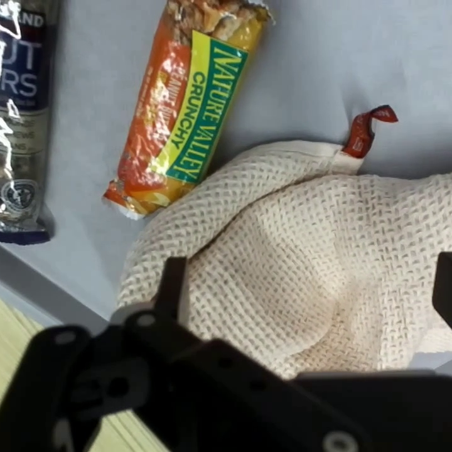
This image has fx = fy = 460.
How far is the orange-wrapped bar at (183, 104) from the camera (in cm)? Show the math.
Real size: about 4.0 cm
Opposite edges: (140, 87), (223, 121)
Size in the image = sqrt((223 - 140)^2 + (121 - 87)^2) = 90 px
Depth = focal length * real size / size in the image = 460 * 4.0 / 90 = 20.4 cm
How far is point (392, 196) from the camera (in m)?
0.221
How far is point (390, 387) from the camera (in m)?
0.090
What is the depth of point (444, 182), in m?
0.209
